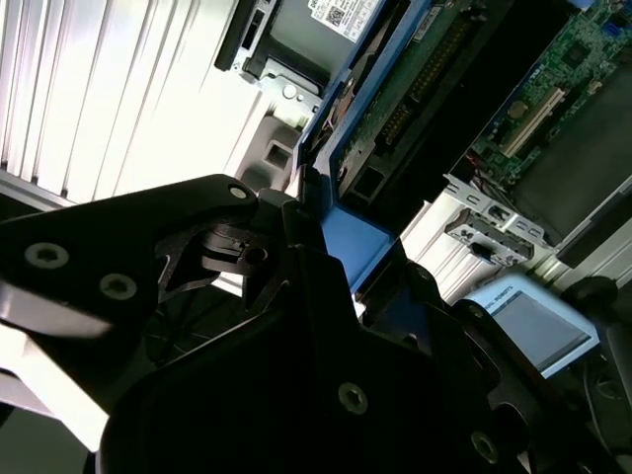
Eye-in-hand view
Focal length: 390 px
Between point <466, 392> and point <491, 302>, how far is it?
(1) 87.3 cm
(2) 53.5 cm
(2)
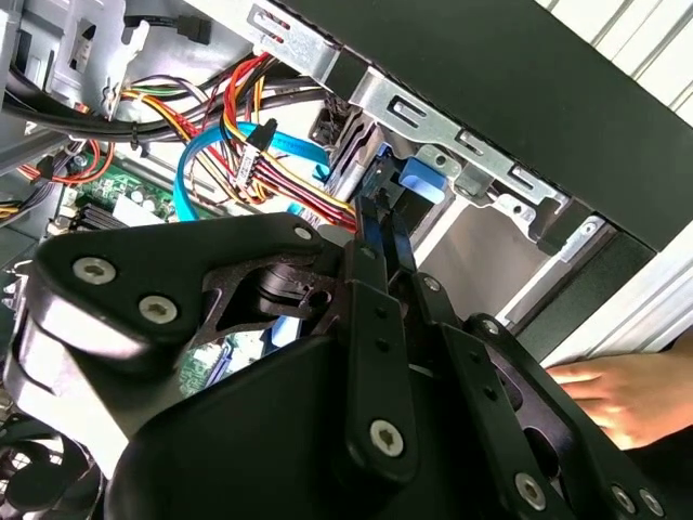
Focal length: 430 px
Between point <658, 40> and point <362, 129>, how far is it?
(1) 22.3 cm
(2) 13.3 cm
(1)
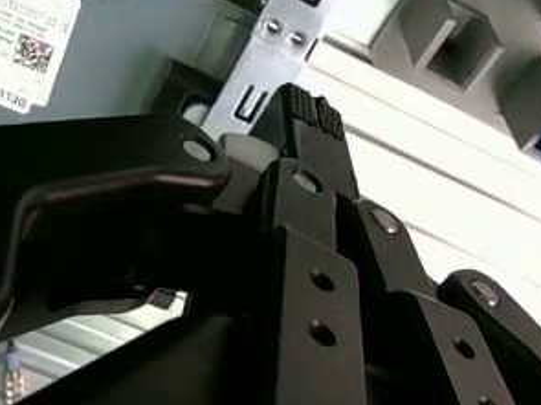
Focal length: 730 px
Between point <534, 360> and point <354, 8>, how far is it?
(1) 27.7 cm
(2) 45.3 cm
(1)
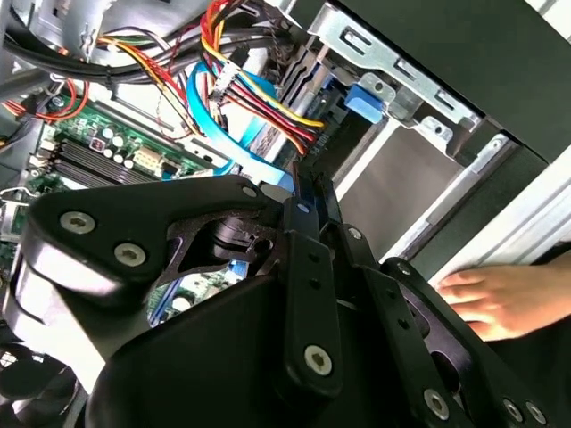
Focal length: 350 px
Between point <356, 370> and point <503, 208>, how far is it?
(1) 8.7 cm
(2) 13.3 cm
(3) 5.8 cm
(2)
